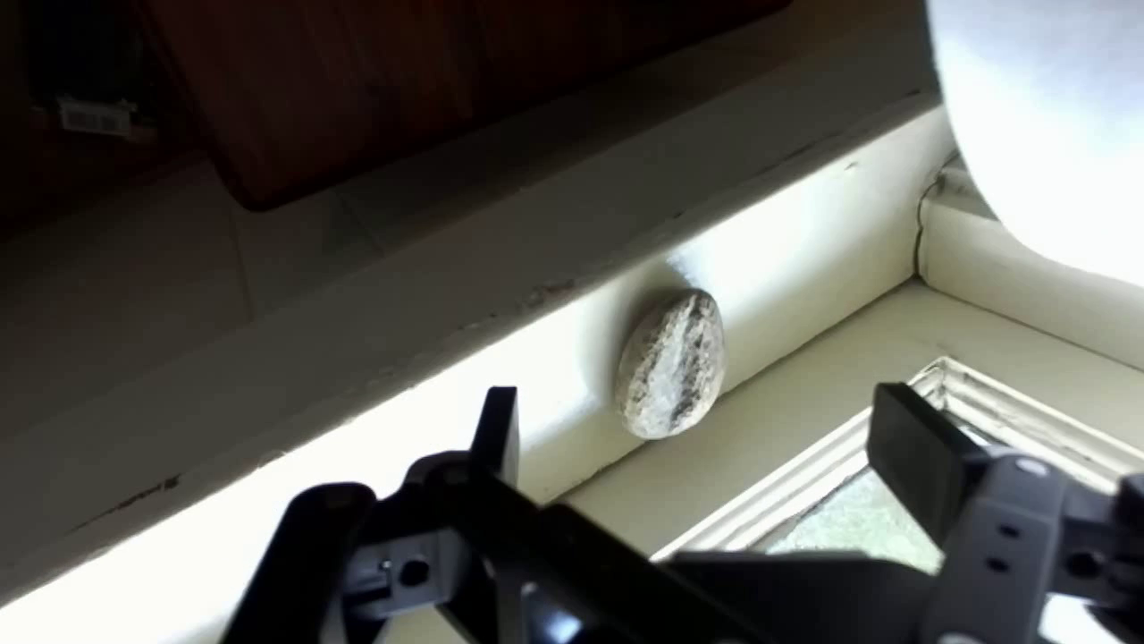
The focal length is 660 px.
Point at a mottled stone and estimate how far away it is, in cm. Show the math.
Position in the image: (673, 360)
Edges: (652, 438), (694, 290)
Size in pixels = √((694 − 652)² + (438 − 290)²) = 154 px
Physical size ≈ 5.7 cm
Distance = focal length × physical size ÷ size in pixels = 660 × 5.7 ÷ 154 = 24.4 cm
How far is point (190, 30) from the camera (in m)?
0.296
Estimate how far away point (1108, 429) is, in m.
0.230
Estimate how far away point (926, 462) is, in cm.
13.4
